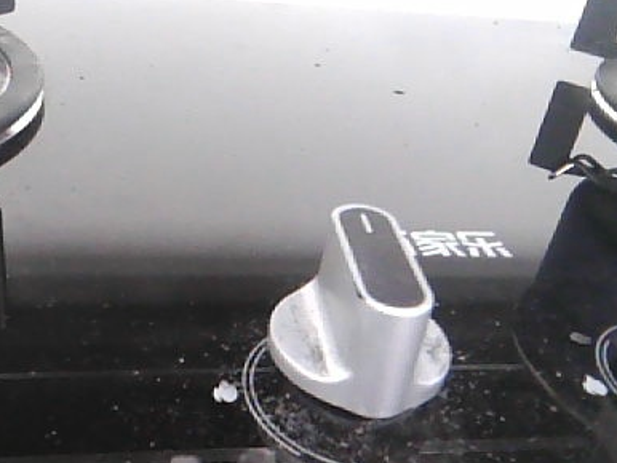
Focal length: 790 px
Input: Measure the width of the silver knob at pixel (357,339) from the image. [cm]
Output: Looks like 3.7 centimeters.
Input: The silver knob at pixel (357,339) is how far from the camera (cm)?
Output: The depth is 16.7 centimeters.
